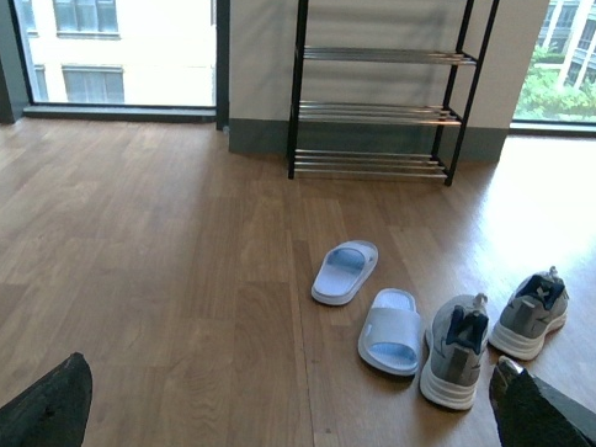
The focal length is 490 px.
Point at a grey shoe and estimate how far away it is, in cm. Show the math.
Location: (536, 310)
Edge pixels: (502, 350), (562, 281)
Size in pixels = √((562 - 502)² + (350 - 281)²) = 91 px
Physical size ≈ 15.3 cm
Distance = focal length · physical size / size in pixels = 490 · 15.3 / 91 = 82.4 cm
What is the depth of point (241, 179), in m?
1.481
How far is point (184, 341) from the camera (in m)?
0.852
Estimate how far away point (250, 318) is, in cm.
91.1
